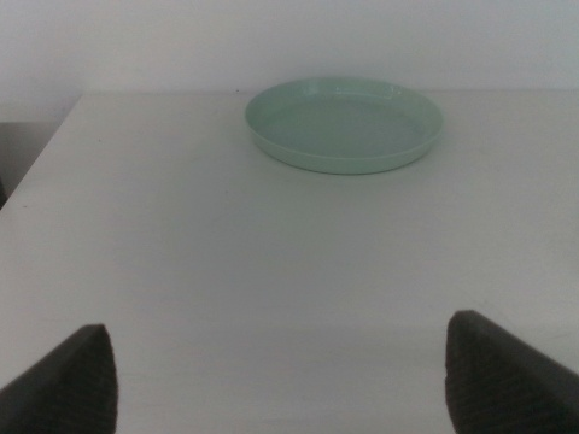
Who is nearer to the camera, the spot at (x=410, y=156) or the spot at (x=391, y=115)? the spot at (x=410, y=156)
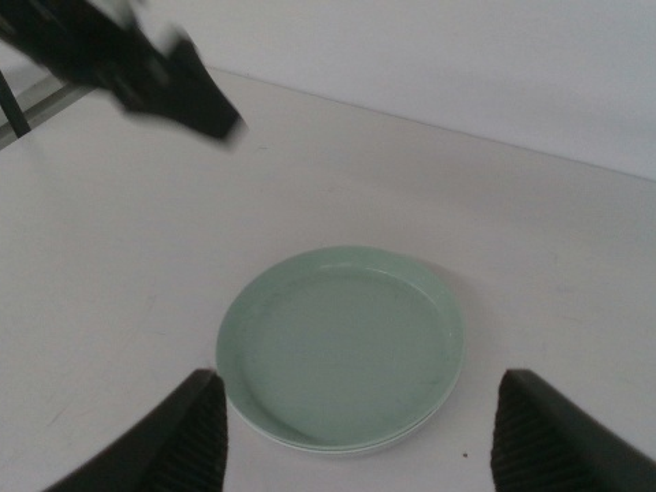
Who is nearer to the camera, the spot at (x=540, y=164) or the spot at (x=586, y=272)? the spot at (x=586, y=272)
